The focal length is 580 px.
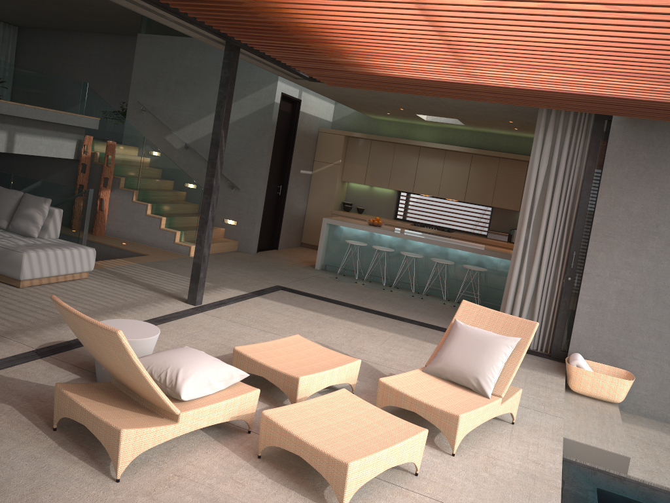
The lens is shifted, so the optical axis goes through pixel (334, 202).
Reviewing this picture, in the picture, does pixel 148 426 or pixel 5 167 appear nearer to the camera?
pixel 148 426

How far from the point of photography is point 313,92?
11712mm

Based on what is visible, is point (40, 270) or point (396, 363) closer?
point (396, 363)

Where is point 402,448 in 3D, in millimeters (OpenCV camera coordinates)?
(395, 1433, 3371)

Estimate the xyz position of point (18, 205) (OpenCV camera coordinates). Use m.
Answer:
(-3.87, 0.03, 7.07)

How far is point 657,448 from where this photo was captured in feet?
17.7

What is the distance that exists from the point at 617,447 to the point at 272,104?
7530 millimetres

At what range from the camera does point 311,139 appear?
1198 cm

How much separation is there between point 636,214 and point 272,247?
691 centimetres

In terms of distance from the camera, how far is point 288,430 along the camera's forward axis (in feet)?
10.8

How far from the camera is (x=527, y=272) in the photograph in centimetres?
709

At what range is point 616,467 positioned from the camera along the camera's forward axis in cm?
477

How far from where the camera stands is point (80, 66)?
15598mm

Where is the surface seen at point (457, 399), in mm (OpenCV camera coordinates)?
(891, 1432, 4223)

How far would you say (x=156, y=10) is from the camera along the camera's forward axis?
540cm

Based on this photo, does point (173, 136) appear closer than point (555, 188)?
No

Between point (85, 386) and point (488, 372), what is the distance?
9.32ft

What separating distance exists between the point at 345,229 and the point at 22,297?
5.38m

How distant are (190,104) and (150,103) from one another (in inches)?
37.5

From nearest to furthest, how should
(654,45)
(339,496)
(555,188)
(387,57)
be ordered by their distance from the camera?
(339,496)
(654,45)
(387,57)
(555,188)

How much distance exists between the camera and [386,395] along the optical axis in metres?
4.27

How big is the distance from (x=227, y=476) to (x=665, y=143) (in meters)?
5.46

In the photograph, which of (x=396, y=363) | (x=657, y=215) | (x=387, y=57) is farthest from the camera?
(x=657, y=215)
